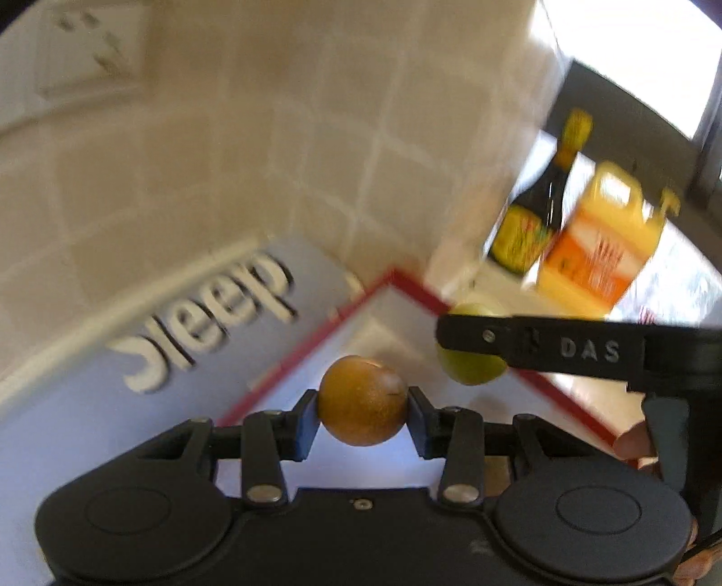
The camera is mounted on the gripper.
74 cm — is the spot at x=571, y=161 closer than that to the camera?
yes
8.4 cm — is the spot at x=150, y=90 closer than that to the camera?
no
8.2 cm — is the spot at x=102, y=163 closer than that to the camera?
no
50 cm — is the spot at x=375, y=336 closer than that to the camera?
yes
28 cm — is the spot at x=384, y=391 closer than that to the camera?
yes
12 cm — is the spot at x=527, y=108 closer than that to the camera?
no
